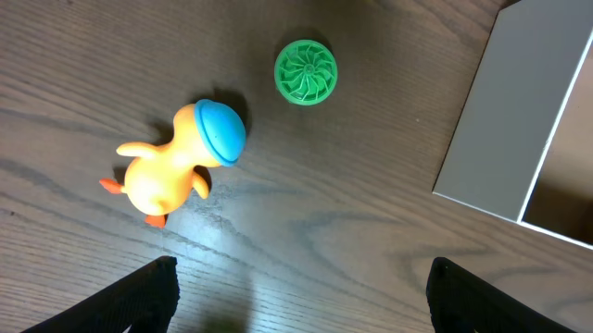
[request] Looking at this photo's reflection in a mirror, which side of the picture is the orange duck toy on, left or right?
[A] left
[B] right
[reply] [B]
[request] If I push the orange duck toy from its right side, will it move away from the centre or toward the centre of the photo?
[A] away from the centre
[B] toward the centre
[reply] [A]
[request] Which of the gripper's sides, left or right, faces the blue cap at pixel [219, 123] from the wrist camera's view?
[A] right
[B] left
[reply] [B]
